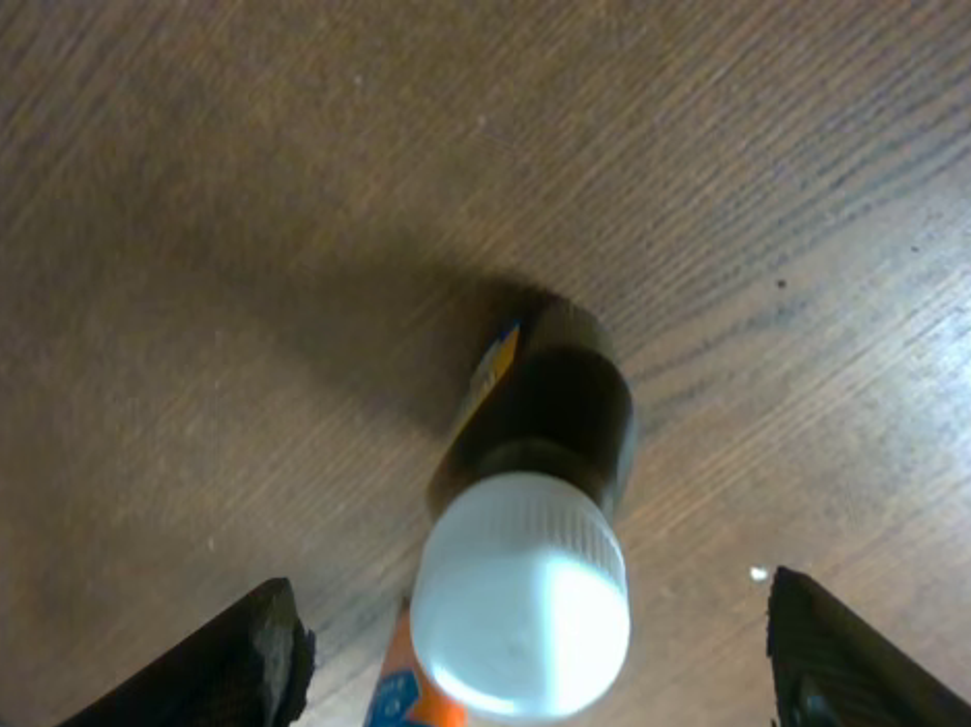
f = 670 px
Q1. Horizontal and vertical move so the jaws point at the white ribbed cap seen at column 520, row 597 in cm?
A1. For a straight-on approach to the white ribbed cap seen at column 520, row 597, shift the end effector 0.2cm right and 0.9cm up.

